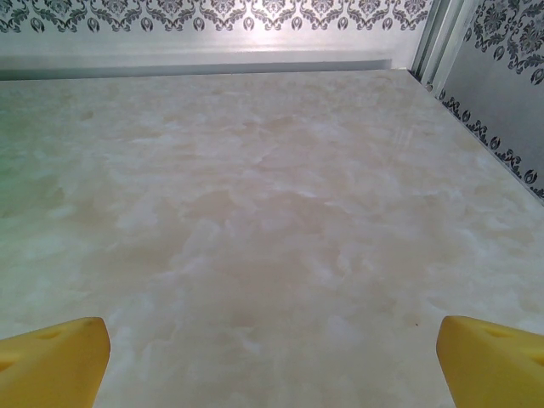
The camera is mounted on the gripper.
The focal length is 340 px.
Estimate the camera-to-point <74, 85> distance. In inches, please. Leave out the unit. 14.2
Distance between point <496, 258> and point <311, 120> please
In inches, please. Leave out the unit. 7.7
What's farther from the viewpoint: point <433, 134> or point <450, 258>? point <433, 134>
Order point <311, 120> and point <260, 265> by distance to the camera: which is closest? point <260, 265>
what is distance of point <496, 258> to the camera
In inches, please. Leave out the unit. 8.6
